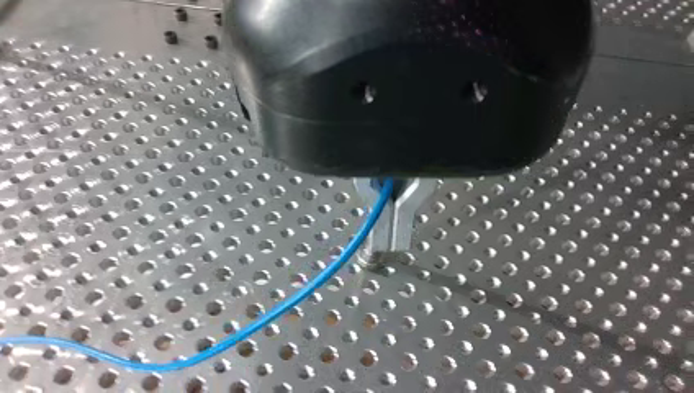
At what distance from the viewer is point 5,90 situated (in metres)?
0.333

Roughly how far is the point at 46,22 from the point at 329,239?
0.285 metres

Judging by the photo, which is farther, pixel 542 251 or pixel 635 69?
pixel 635 69

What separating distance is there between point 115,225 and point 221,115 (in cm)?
10.3

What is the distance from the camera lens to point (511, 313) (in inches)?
10.76

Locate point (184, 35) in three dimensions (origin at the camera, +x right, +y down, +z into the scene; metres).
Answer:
(-0.129, -0.133, 0.386)

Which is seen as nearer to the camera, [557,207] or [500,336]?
[500,336]

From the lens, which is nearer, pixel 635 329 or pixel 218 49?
pixel 635 329

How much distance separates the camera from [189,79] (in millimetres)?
357

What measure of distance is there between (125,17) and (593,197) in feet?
1.213

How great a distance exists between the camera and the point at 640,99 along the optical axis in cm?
39.6

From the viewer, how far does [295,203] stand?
303mm

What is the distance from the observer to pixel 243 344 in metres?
0.248

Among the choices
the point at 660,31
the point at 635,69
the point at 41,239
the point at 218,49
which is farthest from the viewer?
the point at 660,31

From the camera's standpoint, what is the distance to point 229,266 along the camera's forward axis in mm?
272

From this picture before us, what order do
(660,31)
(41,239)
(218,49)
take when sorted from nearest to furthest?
(41,239) < (218,49) < (660,31)

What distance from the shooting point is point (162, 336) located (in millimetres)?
246

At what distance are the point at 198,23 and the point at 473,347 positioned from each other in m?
0.317

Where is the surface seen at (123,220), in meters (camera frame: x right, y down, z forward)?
(-0.129, 0.007, 0.283)

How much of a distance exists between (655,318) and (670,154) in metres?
0.142

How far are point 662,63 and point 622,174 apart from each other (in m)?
0.155

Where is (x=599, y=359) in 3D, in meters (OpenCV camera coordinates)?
(0.131, 0.080, 0.262)

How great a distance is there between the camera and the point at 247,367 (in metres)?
0.241
